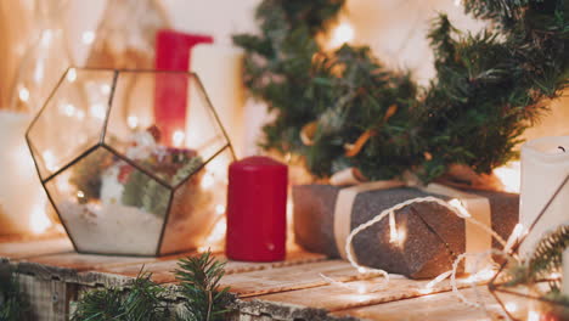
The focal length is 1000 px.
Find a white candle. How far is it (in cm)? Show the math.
Pixel: (220, 89)
Edges: (213, 45), (237, 155)
Apparent span = sqrt((237 - 213)**2 + (155 - 45)**2) = 113 px
Real span ~ 13.8 cm
Depth = focal length * real span / apparent span = 1000 * 13.8 / 113 = 122.1 cm
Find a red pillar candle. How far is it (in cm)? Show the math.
Pixel: (173, 83)
Edges: (165, 144), (178, 32)
Apparent span = sqrt((178 - 165)**2 + (144 - 32)**2) = 113 px
Real span ~ 13.0 cm
Depth = focal length * real span / apparent span = 1000 * 13.0 / 113 = 115.0 cm
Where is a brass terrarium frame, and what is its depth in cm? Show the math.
Pixel: (120, 155)
Edges: (33, 157), (227, 138)
Apparent span = sqrt((227 - 33)**2 + (157 - 138)**2) = 195 px
Real span ~ 19.7 cm
Depth = focal length * real span / apparent span = 1000 * 19.7 / 195 = 101.0 cm
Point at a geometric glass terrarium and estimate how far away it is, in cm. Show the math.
Pixel: (133, 161)
Edges: (50, 97), (213, 221)
Apparent span = sqrt((213 - 50)**2 + (221 - 97)**2) = 205 px
Real span ~ 21.7 cm
Depth = focal length * real span / apparent span = 1000 * 21.7 / 205 = 105.9 cm
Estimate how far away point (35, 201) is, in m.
1.171
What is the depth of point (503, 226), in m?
0.972
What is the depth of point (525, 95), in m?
0.966
